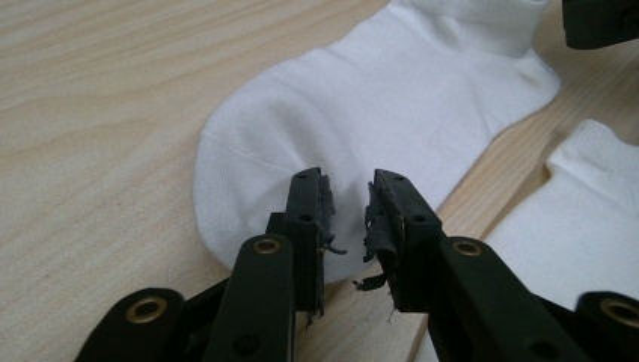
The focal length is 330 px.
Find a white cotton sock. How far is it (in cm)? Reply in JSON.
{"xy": [398, 100], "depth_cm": 14.5}
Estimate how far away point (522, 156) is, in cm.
14.7
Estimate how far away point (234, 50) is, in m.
0.138
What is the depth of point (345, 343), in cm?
10.1
